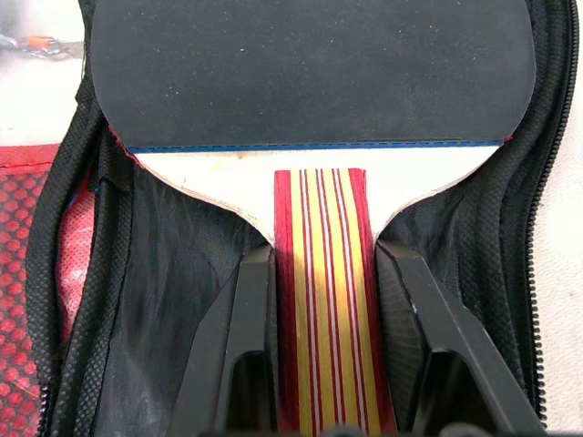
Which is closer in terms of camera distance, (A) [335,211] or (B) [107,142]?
(A) [335,211]

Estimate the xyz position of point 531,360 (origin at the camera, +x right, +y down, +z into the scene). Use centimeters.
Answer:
(7.2, 4.2, 10.5)

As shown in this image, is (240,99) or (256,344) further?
(240,99)

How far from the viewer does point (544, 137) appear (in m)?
0.129

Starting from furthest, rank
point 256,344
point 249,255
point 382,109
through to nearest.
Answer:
point 382,109 > point 249,255 > point 256,344

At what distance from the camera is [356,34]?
0.386 ft

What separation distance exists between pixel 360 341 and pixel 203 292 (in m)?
0.054

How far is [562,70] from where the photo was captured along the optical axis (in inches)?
5.33

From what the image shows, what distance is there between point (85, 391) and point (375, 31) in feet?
0.468

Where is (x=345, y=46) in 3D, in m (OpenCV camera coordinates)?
(0.019, -0.056, 0.116)

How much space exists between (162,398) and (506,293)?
0.350ft

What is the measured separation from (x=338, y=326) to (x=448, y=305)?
0.078 ft

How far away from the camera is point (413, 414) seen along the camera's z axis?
6.6 cm

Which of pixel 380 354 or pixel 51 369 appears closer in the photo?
pixel 380 354

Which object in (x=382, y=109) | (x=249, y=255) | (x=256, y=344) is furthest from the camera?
(x=382, y=109)

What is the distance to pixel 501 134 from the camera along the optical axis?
11.1 cm

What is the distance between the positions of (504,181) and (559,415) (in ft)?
0.230

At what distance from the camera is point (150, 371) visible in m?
0.104

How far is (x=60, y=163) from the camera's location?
12.7cm

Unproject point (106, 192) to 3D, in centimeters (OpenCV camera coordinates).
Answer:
(-6.2, -0.9, 12.3)

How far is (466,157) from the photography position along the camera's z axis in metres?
0.108

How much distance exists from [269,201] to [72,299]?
0.070 meters

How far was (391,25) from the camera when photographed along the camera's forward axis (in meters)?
0.119
